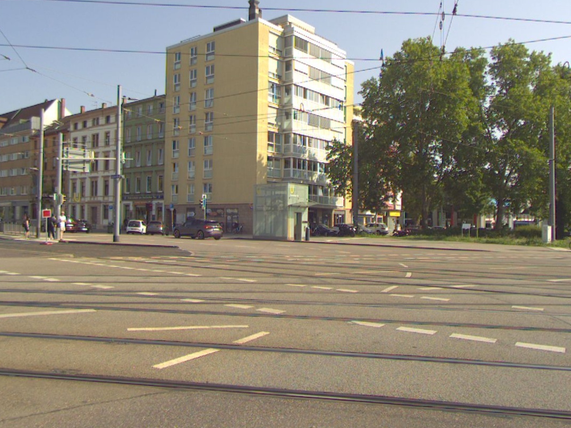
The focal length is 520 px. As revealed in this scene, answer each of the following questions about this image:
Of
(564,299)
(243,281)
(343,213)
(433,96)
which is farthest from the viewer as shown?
(343,213)

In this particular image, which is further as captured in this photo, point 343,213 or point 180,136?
point 343,213

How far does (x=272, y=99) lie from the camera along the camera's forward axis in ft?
196

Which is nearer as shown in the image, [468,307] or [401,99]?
[468,307]

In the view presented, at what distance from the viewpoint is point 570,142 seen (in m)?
51.4

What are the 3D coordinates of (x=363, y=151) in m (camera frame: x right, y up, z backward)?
(7.99, 6.32, -54.88)

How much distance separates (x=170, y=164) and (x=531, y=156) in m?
40.4

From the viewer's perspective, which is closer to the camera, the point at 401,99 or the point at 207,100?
the point at 401,99

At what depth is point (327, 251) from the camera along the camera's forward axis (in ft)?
78.0

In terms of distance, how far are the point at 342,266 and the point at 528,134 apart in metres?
41.5

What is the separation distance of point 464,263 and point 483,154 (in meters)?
38.0

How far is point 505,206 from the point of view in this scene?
64614 millimetres

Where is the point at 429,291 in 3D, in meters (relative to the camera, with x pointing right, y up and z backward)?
(2.87, -1.49, -10.72)

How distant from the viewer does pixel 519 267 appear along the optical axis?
1710 cm

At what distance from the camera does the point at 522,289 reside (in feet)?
37.0

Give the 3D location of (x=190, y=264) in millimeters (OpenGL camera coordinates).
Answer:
(-2931, -1489, -15996)

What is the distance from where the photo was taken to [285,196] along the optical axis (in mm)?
40056

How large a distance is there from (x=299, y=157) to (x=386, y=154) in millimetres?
9903

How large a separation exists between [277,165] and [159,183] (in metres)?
16.4

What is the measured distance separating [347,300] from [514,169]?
49.0 m

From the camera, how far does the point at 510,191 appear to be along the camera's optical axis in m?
52.3

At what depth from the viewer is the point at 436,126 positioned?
5059 centimetres

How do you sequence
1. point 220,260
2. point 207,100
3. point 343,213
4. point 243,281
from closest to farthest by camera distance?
point 243,281 < point 220,260 < point 207,100 < point 343,213
